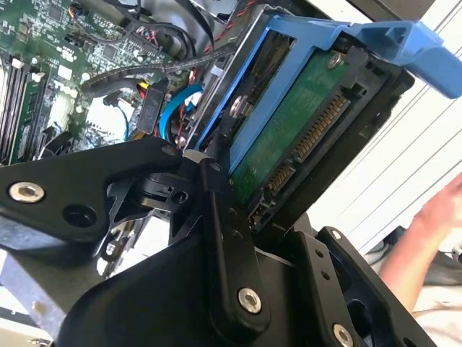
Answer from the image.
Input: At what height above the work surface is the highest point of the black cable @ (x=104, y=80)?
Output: 15.3 centimetres
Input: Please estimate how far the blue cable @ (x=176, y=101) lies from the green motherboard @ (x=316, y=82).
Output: 15.3 centimetres
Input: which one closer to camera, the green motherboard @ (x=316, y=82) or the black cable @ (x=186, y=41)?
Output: the green motherboard
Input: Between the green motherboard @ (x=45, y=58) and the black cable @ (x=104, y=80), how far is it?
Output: 19.5 centimetres
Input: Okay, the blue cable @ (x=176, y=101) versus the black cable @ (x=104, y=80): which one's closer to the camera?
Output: the black cable
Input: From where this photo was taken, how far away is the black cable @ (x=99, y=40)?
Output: 29.4 centimetres
